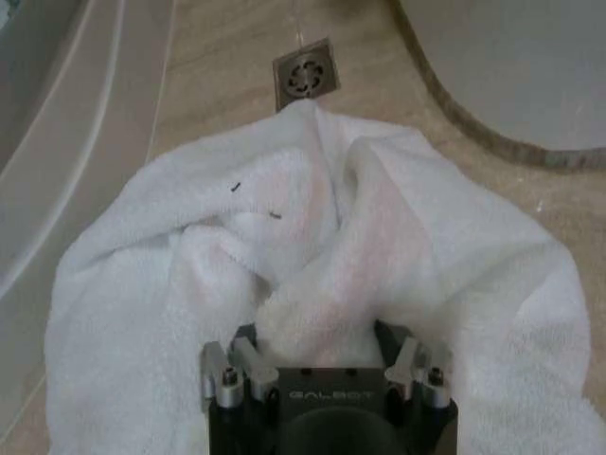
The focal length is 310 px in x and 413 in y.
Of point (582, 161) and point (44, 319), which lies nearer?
point (582, 161)

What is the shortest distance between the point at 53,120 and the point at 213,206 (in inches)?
11.68

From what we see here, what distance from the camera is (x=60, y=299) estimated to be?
27.3 centimetres

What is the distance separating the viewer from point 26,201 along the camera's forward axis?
354mm

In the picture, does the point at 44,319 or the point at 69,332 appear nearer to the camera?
the point at 69,332

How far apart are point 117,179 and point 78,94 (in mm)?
96

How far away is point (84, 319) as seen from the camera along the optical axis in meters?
0.25

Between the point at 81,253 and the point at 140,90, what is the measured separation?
341 mm

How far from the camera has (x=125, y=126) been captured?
0.48 meters

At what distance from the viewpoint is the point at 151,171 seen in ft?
0.96

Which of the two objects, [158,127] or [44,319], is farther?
[158,127]

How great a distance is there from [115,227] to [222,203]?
10.4 cm

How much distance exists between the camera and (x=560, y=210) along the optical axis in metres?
0.31

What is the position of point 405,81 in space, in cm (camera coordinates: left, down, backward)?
(-13.7, -16.1, -43.6)

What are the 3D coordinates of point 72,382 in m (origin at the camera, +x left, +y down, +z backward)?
(0.180, 0.085, -0.233)

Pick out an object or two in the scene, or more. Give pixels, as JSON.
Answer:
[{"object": "towel", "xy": [312, 218]}]

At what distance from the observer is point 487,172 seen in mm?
347

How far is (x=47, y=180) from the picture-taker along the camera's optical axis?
1.217 ft
